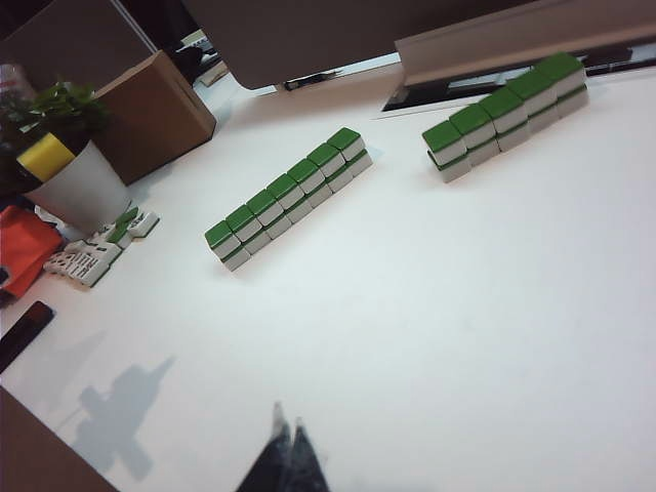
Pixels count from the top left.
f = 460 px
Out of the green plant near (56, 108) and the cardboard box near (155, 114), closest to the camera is the green plant.
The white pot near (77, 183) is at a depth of 83.6 cm.
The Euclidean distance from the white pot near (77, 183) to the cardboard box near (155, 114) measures 20.0 cm.
